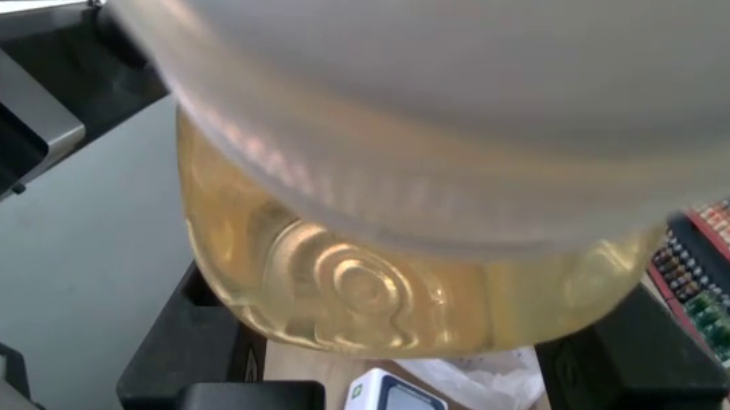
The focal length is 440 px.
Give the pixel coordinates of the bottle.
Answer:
[403,264]

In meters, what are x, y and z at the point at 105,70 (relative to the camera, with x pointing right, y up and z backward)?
(-0.343, 0.178, -0.559)

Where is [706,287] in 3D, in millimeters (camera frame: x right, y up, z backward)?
(777, -186, -1029)

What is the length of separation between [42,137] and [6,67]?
0.088 meters

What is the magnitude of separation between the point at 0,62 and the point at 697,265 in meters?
1.364

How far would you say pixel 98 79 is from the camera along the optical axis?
0.545m

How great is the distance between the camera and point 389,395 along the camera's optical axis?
0.495 meters

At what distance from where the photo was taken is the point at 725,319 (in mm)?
967

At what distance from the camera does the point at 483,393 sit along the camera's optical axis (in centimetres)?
57.5

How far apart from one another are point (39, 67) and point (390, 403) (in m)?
0.547

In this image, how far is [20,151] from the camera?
413mm

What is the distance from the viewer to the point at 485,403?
57.9 cm

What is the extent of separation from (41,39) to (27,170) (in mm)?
186

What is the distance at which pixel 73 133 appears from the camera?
459mm

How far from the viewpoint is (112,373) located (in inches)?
42.31
